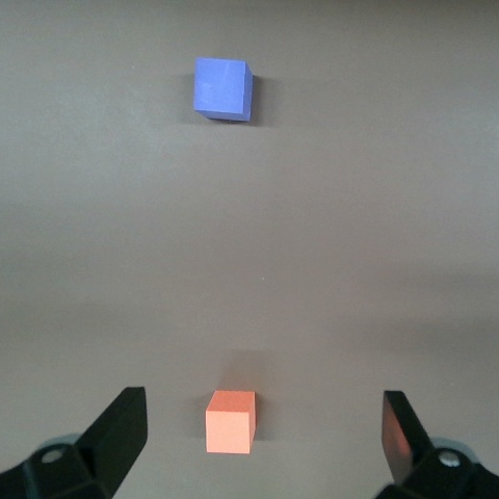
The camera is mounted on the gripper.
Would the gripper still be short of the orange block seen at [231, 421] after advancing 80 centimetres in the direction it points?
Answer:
No.
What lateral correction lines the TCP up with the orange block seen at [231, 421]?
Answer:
Around 7.1 centimetres to the left.
